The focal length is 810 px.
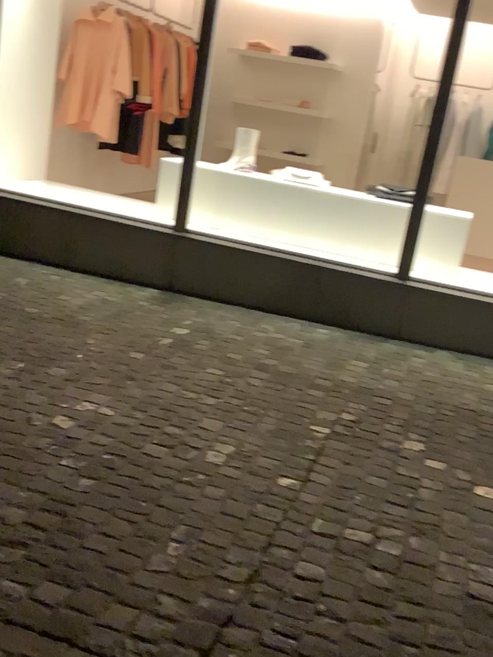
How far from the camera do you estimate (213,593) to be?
2.32 meters

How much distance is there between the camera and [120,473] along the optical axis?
9.58 feet

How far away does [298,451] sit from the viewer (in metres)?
3.33

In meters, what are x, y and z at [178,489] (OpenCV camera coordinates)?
(-0.24, 0.57, 2.88)

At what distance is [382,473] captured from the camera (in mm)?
3246

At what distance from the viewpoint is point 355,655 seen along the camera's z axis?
2.15 metres

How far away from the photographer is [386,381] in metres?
4.32

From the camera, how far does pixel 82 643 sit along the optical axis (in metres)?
2.04

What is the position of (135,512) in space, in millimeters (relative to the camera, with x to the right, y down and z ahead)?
(-362, 606, 2681)

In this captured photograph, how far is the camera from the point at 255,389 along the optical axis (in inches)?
155

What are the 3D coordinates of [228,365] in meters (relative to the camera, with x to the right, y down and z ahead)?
(-0.09, 0.20, 4.19)

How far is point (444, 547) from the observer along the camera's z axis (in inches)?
108
